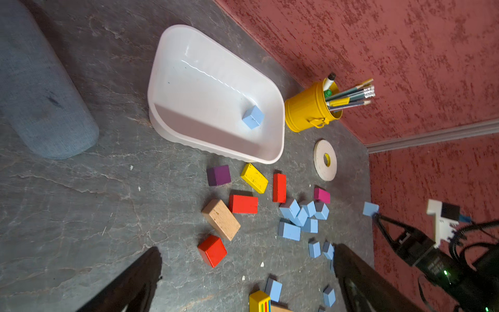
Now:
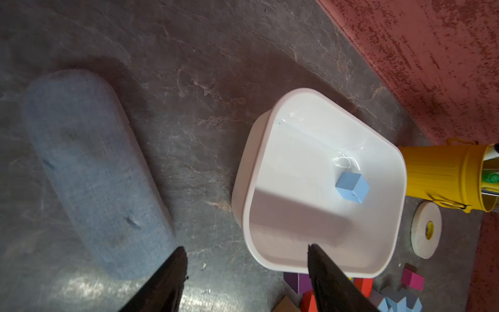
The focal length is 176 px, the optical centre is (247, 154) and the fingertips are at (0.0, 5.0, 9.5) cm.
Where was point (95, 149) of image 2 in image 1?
[15, 42]
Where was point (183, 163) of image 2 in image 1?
[101, 85]
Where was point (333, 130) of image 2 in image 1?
[225, 70]
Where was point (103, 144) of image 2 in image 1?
[23, 40]
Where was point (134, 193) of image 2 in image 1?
[54, 80]
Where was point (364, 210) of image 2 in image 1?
[266, 133]
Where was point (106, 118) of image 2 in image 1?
[24, 23]
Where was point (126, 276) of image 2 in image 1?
[52, 150]
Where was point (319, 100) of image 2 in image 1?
[201, 36]
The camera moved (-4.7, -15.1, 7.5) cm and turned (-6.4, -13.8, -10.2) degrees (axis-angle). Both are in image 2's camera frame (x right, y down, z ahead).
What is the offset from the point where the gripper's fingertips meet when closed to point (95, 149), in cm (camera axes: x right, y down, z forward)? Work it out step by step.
Same point in image 1: (15, 42)
Lens distortion: small
Without the rotation = (15, 42) rotated by (6.4, 13.8, 10.2) degrees = (111, 11)
Parallax in y = 11 - 149 = -138 px
Pixels from centre = 11 - 154 = -143 px
Depth = (focal length × move down - pixels from centre × move ahead) / parallax = (176 × (-15.1) - (-143) × 7.5) / (-138) = (-2657.6 - (-1072.5)) / (-138) = -1585.1 / (-138) = 11.5 cm
Right of the camera = (x - centre x) × depth / focal length = (95 - 247) × 11.5 / 176 = -9.9 cm
Down from the camera = (y - centre y) × depth / focal length = (149 - 154) × 11.5 / 176 = -0.3 cm
From the fingertips = (right, down, depth) - fingertips = (-9.9, -0.3, 11.5) - (0.0, 5.0, 9.5) = (-9.9, -5.3, 2.0) cm
Is that point where the fingertips would close? no
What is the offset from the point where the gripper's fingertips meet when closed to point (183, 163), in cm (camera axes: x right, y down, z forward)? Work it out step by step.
Same point in image 1: (101, 85)
Lens distortion: small
Without the rotation = (101, 85) rotated by (6.4, 13.8, 10.2) degrees = (170, 54)
Parallax in y = 54 - 163 = -109 px
Pixels from centre = 54 - 154 = -100 px
Depth = (focal length × move down - pixels from centre × move ahead) / parallax = (176 × (-15.1) - (-100) × 7.5) / (-109) = (-2657.6 - (-750)) / (-109) = -1907.6 / (-109) = 17.5 cm
Right of the camera = (x - centre x) × depth / focal length = (183 - 247) × 17.5 / 176 = -6.4 cm
Down from the camera = (y - centre y) × depth / focal length = (163 - 154) × 17.5 / 176 = 0.9 cm
From the fingertips = (right, down, depth) - fingertips = (-6.4, 0.9, 17.5) - (0.0, 5.0, 9.5) = (-6.4, -4.1, 8.0) cm
Is that point where the fingertips would close? no
